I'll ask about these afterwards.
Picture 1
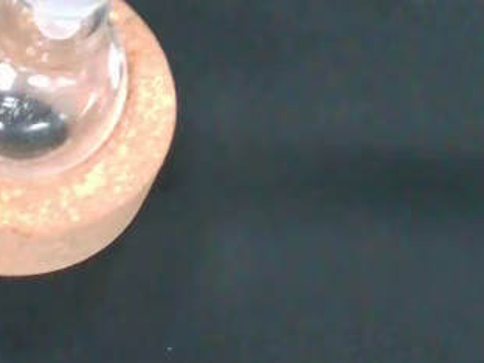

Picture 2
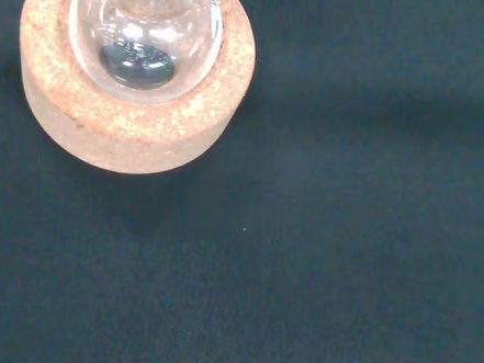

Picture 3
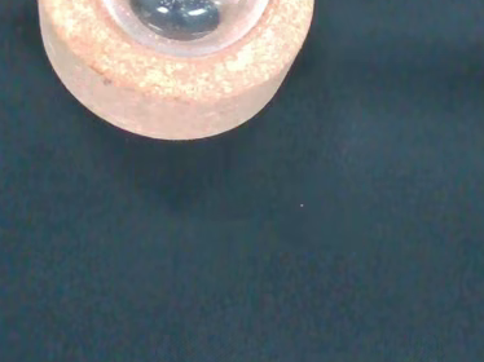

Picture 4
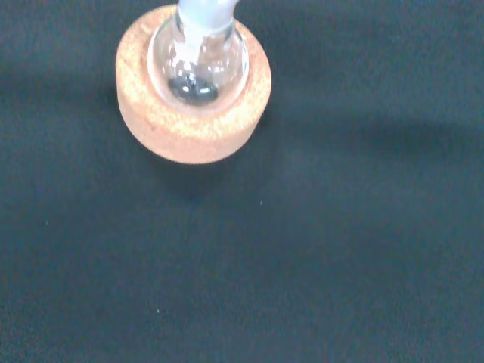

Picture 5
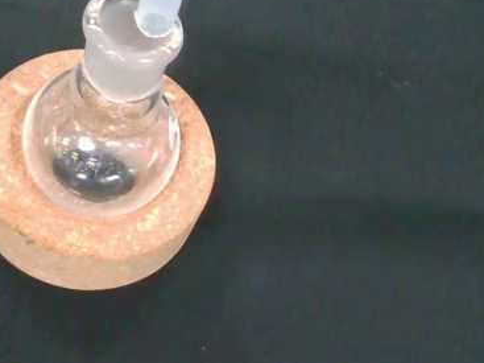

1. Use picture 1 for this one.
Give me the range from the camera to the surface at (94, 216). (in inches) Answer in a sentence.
The z-distance from the camera to the surface at (94, 216) is 8.6 inches.
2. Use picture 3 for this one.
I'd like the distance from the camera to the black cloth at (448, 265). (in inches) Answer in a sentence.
The black cloth at (448, 265) appears at a camera distance of 9.5 inches.
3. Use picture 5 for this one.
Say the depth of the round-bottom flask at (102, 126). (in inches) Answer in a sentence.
The estimated depth of the round-bottom flask at (102, 126) from the camera is 9.4 inches.
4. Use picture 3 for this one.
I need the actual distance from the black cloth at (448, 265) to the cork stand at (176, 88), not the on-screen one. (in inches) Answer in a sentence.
distance from the black cloth at (448, 265) to the cork stand at (176, 88) is roughly 4.0 inches
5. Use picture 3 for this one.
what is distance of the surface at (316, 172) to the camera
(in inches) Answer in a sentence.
Along the camera's viewing axis, the surface at (316, 172) is 9.6 inches out.
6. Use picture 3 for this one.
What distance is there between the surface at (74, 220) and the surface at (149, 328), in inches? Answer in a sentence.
Measured point to point, the surface at (74, 220) and the surface at (149, 328) are 1.4 inches apart.
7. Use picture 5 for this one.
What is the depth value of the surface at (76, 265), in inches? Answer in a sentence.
The range from the camera to the surface at (76, 265) is 9.9 inches.
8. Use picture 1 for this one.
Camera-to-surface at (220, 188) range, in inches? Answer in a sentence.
In camera coordinates, the surface at (220, 188) has a depth of 10.4 inches.
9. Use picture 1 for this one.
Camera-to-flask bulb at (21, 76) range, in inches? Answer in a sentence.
Along the camera's viewing axis, the flask bulb at (21, 76) is 8.2 inches out.
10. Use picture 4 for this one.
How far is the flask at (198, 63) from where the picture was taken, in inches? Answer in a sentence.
Measured from the camera, the flask at (198, 63) is 8.4 inches away.
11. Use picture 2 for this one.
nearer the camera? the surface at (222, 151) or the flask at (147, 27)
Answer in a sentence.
Measured from the camera, the closer of the surface at (222, 151) and the flask at (147, 27) is the flask at (147, 27).
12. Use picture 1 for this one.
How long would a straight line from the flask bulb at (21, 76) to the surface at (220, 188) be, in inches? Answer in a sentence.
In the real scene, the flask bulb at (21, 76) and the surface at (220, 188) are separated by 3.0 inches, point to point.
